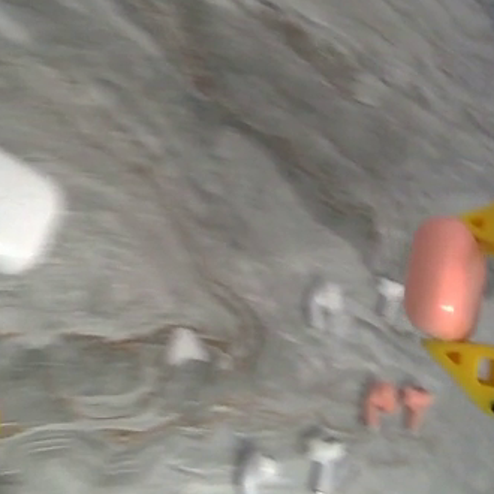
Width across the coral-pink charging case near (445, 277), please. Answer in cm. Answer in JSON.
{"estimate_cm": 3.2}
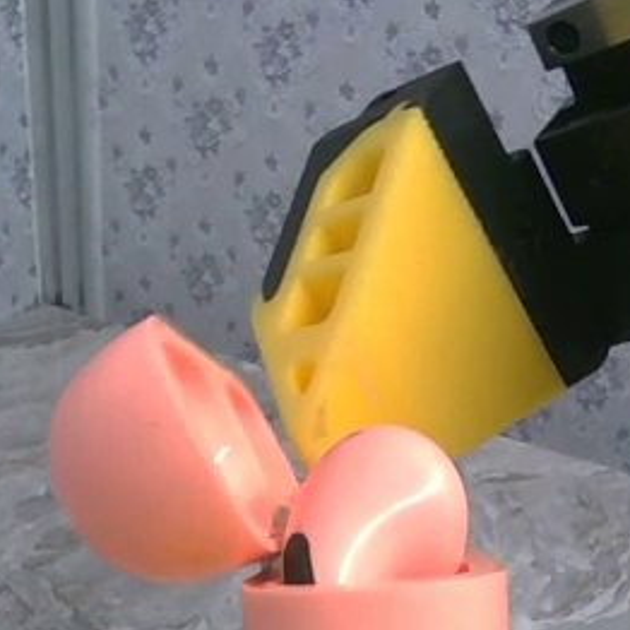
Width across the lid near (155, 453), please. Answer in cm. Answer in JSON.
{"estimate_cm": 1.7}
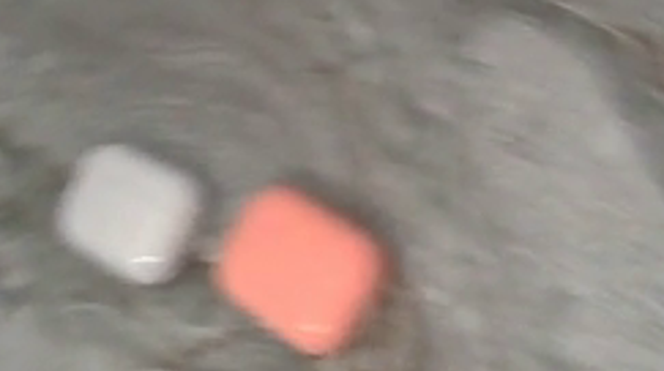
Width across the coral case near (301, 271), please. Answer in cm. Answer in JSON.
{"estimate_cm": 5.9}
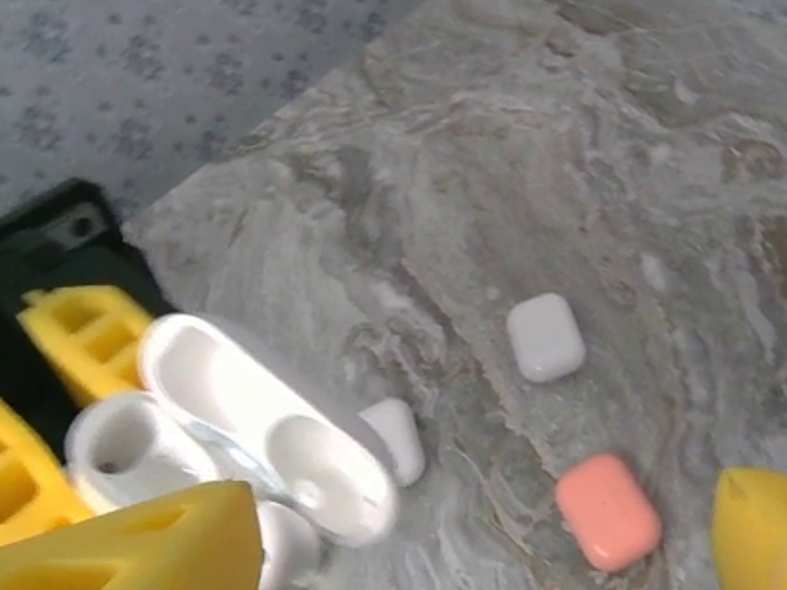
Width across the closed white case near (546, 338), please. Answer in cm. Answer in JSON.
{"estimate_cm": 4.5}
